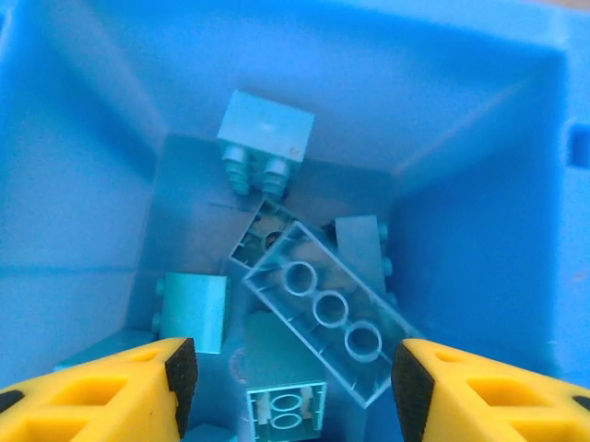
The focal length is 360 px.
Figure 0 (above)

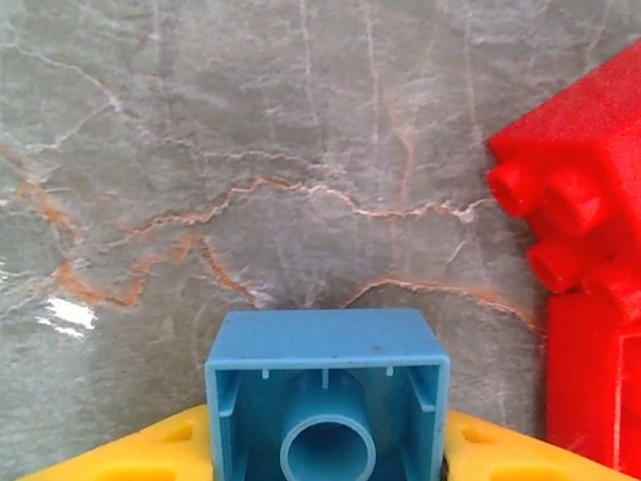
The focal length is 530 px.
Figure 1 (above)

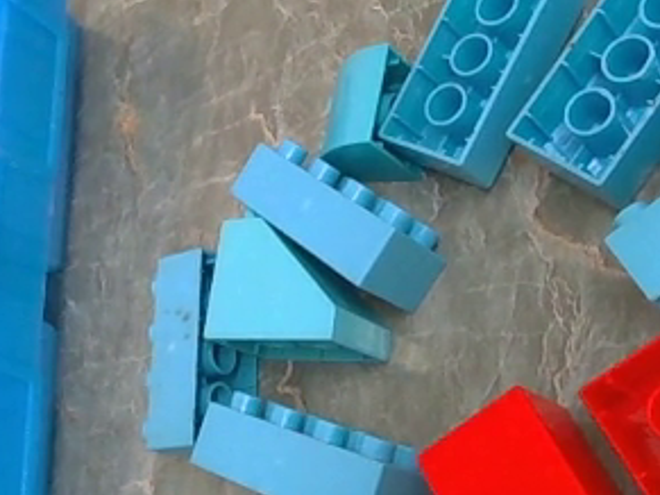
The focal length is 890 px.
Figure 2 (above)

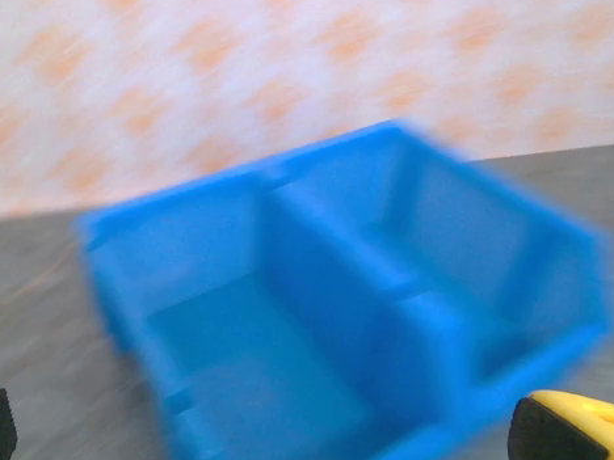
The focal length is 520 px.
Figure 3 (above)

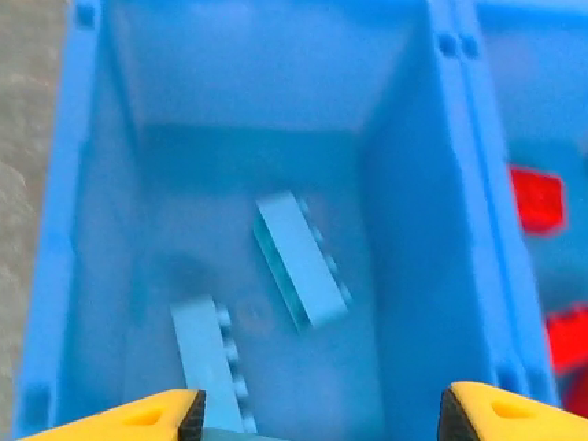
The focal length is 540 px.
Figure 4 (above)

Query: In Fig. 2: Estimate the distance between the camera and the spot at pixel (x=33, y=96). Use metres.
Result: about 0.359 metres
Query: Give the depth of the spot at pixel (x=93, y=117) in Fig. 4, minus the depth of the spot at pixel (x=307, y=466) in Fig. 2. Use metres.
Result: -0.044 metres
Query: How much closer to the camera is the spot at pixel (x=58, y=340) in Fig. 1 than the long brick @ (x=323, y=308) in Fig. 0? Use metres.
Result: 0.054 metres
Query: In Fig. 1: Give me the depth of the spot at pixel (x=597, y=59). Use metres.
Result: about 0.094 metres
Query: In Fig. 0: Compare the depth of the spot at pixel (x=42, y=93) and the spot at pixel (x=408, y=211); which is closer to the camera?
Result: the spot at pixel (x=42, y=93)
